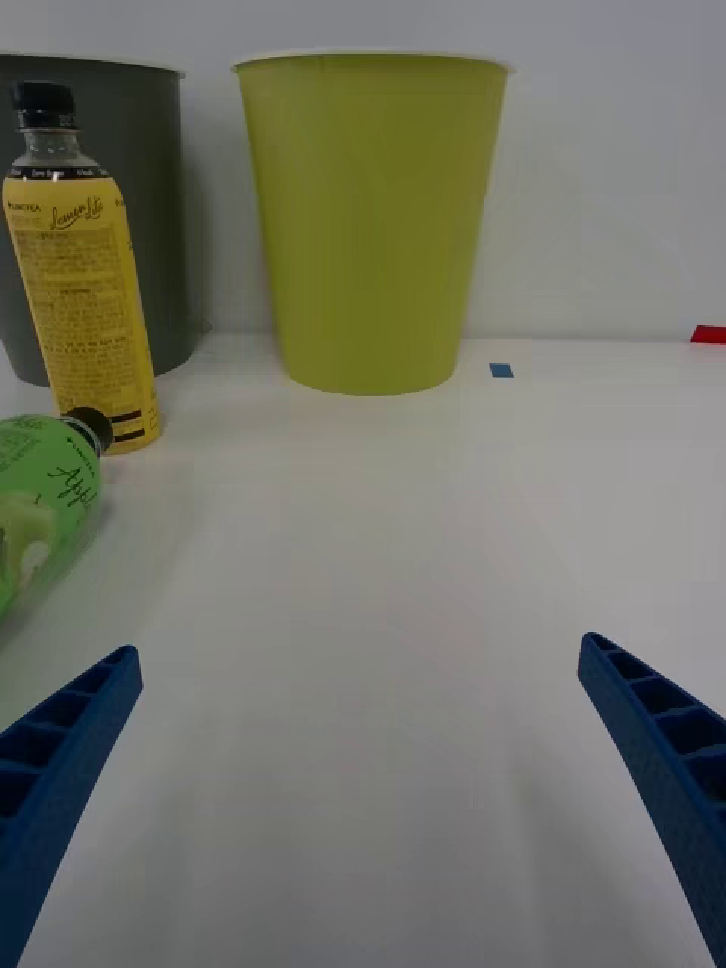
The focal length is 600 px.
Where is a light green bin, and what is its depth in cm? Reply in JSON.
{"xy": [372, 229], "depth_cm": 41.2}
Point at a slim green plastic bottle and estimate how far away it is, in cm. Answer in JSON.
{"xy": [40, 493], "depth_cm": 26.0}
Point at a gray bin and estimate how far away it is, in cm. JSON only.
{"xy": [158, 212], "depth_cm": 46.5}
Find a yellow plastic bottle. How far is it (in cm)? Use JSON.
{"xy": [77, 257], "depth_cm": 32.8}
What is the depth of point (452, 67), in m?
0.360
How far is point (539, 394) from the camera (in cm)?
49.5
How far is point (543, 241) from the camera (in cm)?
57.6
